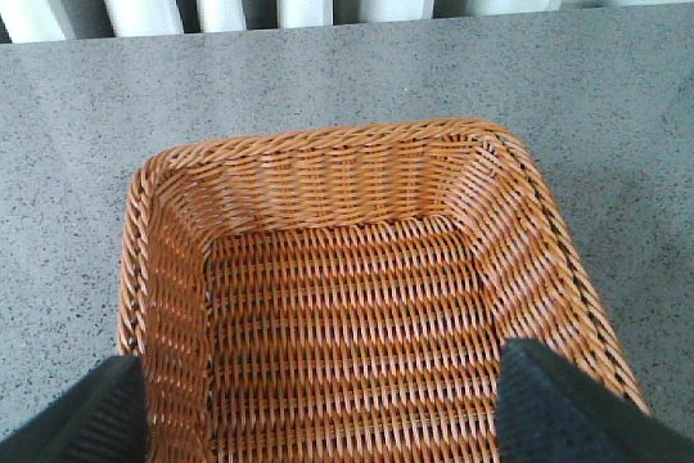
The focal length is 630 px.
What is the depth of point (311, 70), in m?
0.542
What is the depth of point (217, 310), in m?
0.385
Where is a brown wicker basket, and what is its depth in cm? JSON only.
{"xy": [329, 283], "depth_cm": 39.7}
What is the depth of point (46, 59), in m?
0.543
